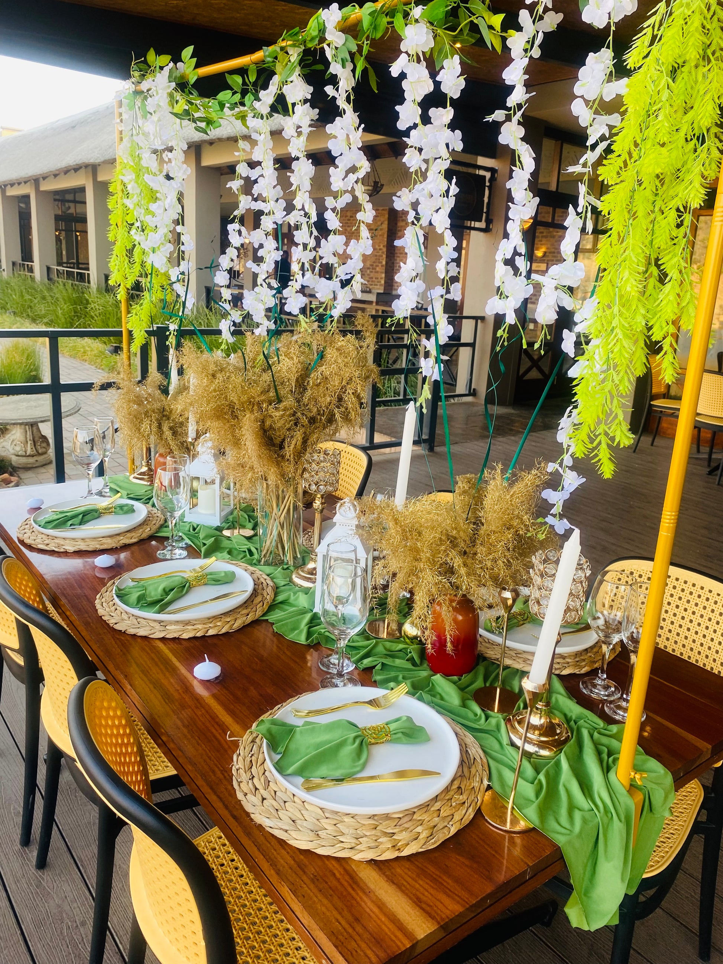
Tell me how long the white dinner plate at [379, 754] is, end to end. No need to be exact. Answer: 26 cm
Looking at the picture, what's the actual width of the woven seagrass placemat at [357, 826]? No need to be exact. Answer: 30 cm
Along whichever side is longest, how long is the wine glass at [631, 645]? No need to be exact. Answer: 22 cm
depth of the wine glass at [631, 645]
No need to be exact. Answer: 152 cm
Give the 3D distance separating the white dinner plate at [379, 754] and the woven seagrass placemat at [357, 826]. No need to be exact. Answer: 14 cm
